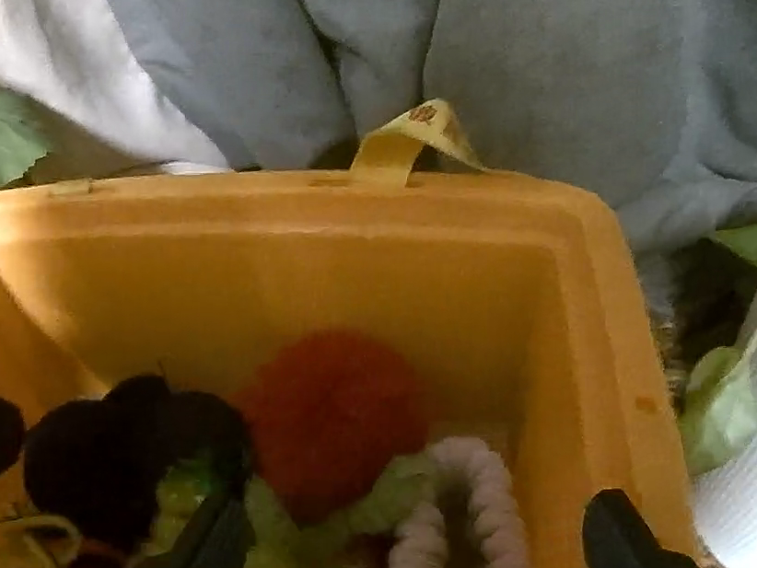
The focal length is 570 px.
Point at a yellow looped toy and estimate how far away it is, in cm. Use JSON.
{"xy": [26, 557], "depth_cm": 15.9}
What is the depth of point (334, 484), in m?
0.200
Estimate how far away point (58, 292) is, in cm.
23.0
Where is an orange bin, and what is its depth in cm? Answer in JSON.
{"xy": [260, 265], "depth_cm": 21.2}
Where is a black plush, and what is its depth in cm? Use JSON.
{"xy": [121, 449], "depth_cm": 22.6}
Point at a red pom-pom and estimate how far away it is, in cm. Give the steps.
Location: (331, 412)
Edges: (258, 470), (406, 360)
Span in pixels = sqrt((406 - 258)^2 + (470 - 360)^2) = 184 px
Real span: about 7.2 cm
Depth = focal length * real span / span in pixels = 570 * 7.2 / 184 = 22.3 cm
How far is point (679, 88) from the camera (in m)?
0.212
